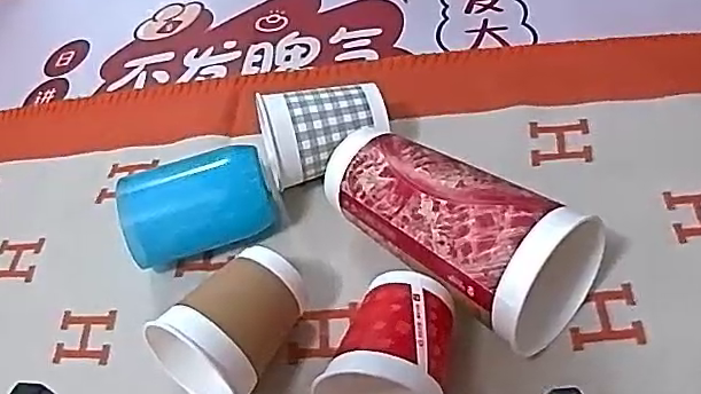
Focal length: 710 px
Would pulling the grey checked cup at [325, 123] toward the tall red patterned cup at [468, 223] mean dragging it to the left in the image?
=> no
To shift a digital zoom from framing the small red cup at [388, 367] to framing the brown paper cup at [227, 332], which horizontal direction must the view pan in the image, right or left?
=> left
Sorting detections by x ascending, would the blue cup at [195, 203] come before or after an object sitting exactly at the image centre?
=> before
